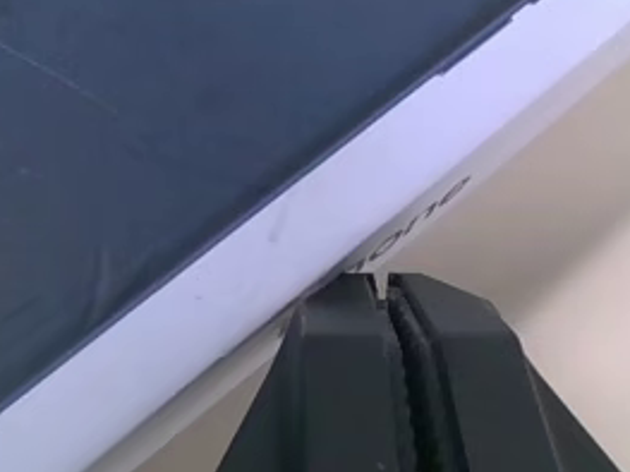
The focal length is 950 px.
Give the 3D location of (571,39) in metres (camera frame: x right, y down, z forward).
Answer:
(0.026, -0.020, 0.097)

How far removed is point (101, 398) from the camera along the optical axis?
8.2 cm

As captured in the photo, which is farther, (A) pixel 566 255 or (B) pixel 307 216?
(A) pixel 566 255

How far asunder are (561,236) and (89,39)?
2.78 inches

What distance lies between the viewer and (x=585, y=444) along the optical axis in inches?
2.81

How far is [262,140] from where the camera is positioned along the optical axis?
0.091 meters

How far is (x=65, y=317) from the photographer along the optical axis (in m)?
0.084

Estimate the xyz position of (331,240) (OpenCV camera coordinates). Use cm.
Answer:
(0.2, 0.0, 8.9)

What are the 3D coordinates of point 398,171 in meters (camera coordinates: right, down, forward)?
(0.008, -0.006, 0.092)

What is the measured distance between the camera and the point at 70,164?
0.292 ft

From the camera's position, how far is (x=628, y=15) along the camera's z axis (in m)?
0.099

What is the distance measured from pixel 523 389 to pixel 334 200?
0.090 feet

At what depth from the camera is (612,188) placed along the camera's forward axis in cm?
13.5

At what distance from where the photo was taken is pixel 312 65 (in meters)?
0.094

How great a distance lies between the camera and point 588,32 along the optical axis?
9.8cm

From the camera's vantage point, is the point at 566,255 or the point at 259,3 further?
the point at 566,255

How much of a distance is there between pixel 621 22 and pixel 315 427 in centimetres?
5.7

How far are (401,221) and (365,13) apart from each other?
0.070 feet

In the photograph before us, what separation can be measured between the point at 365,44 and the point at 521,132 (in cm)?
1.9
